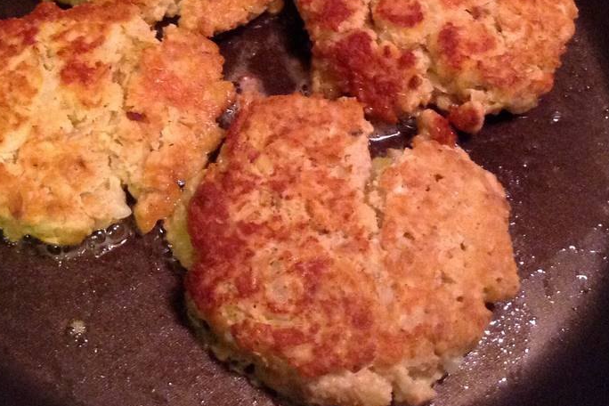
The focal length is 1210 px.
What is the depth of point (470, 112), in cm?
39.8
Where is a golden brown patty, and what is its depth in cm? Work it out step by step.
Position in the image: (343, 255)
Endpoints: (192, 198), (488, 312)
Size in the image = sqrt((488 - 192)**2 + (312 - 198)**2) = 317 px
Real size ~ 9.6 cm
Distance = focal length * real size / size in the image = 1210 * 9.6 / 317 = 36.6 cm
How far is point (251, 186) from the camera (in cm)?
37.5
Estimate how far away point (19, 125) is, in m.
0.382
